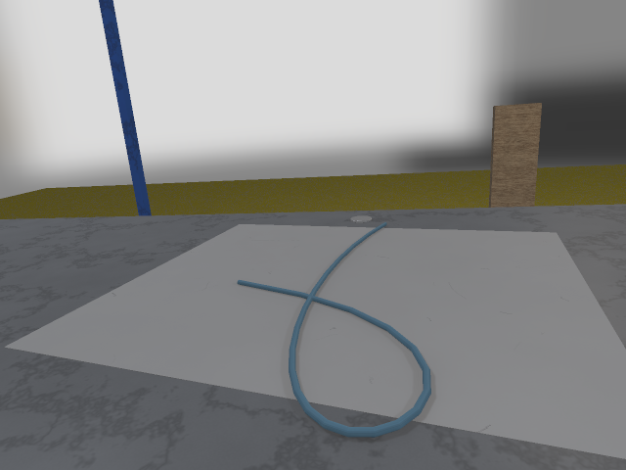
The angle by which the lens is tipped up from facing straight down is 74 degrees.
